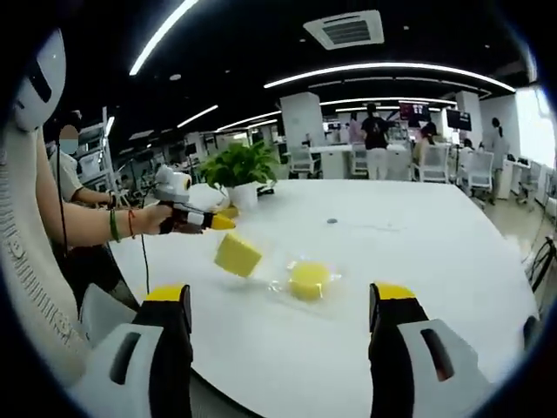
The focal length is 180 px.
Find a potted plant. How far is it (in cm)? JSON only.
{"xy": [240, 167], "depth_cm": 77.2}
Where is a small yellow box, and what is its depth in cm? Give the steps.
Location: (237, 257)
Edges: (220, 245), (254, 268)
Apparent span = √((254 − 220)² + (268 − 245)²) = 41 px
Physical span ≈ 8.6 cm
Distance = focal length × physical span ÷ apparent span = 180 × 8.6 ÷ 41 = 37.8 cm
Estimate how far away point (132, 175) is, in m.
4.420
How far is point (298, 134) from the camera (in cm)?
551.3
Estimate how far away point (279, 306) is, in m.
0.334
